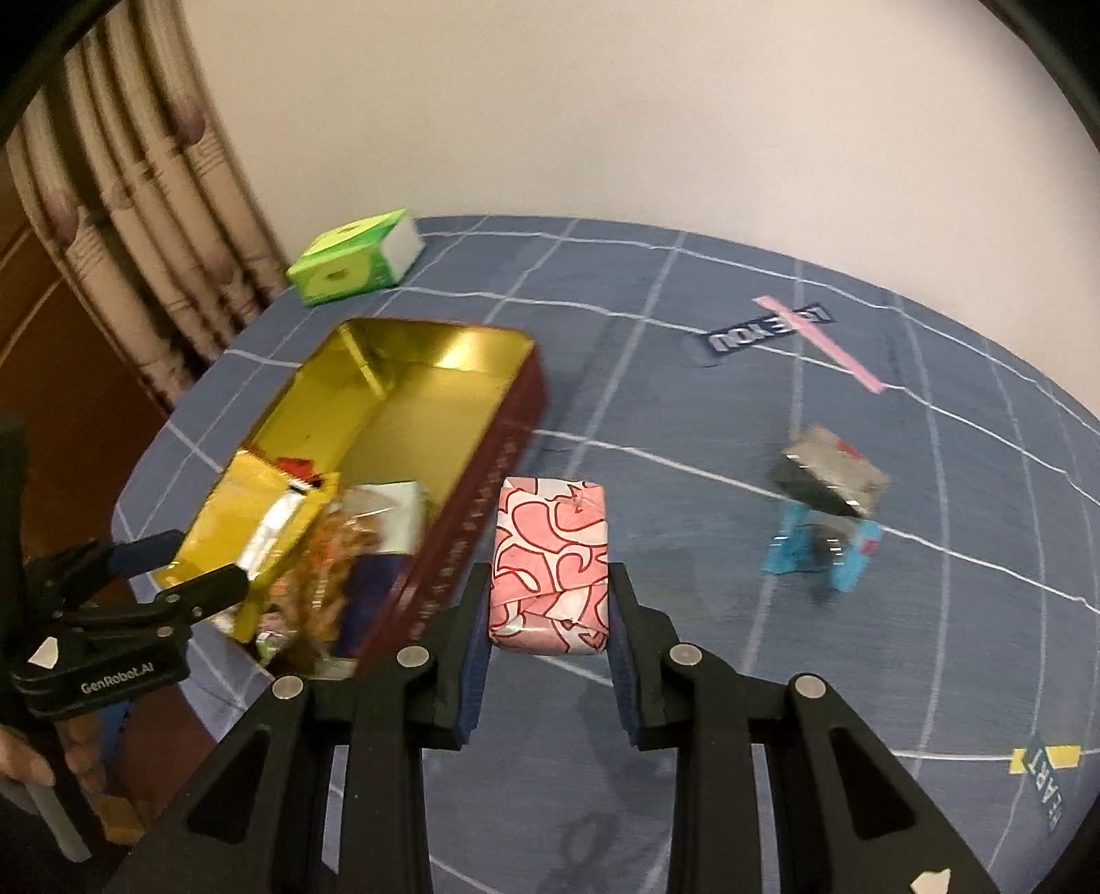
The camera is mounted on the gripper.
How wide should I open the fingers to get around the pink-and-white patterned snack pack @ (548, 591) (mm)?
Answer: Approx. 29 mm.
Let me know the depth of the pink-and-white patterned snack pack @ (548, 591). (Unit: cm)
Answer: Approx. 10.3 cm.
